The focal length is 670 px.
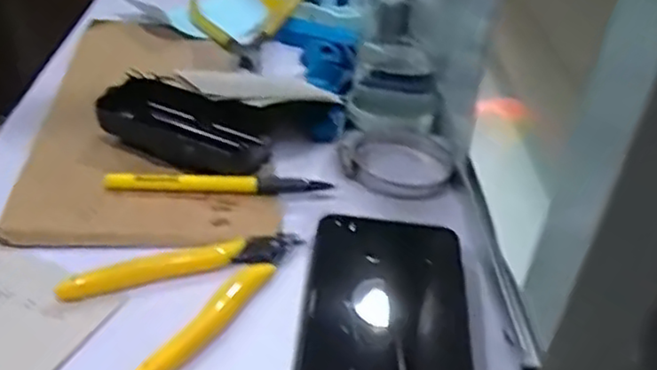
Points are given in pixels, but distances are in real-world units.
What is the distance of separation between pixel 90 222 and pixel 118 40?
0.22 metres

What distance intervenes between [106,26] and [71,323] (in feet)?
1.04

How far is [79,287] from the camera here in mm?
328

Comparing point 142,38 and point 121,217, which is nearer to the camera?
point 121,217

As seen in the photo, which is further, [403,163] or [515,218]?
[403,163]

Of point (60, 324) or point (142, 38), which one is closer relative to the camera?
point (60, 324)

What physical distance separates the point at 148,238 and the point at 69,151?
9.7 centimetres

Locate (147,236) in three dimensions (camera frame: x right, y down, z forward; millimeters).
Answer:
(-98, 28, 365)

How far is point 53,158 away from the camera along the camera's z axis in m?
0.41

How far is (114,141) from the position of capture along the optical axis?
0.43 meters

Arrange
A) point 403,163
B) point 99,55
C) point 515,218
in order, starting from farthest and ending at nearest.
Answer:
point 99,55 → point 403,163 → point 515,218

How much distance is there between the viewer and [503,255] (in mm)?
394

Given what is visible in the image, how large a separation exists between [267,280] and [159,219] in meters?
0.08

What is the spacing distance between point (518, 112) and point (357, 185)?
107mm

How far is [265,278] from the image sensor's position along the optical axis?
0.34 metres

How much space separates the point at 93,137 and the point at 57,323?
14.7cm

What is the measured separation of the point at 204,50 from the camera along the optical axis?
22.55 inches

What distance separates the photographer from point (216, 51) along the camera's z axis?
1.886ft

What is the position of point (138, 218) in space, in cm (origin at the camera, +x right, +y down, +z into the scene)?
(-10.5, 1.9, 37.4)

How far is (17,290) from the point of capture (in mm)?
328

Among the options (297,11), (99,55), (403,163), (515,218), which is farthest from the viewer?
(297,11)

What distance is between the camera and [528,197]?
1.284 feet

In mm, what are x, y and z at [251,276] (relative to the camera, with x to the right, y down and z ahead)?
(-39, 46, 340)
